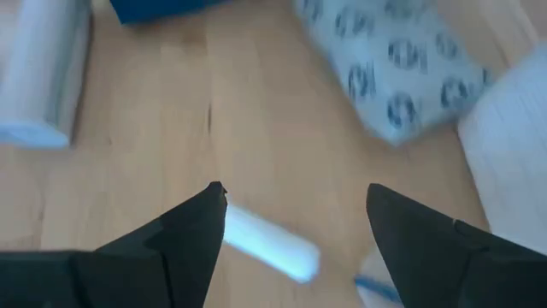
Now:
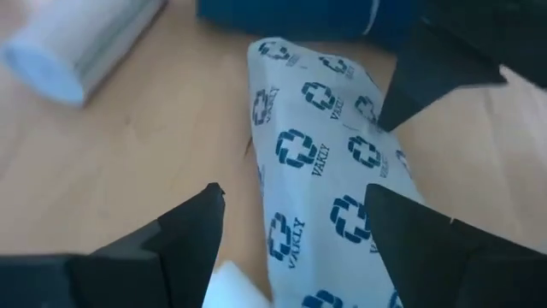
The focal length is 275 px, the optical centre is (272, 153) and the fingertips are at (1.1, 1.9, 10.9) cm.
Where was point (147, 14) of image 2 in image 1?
[79, 47]
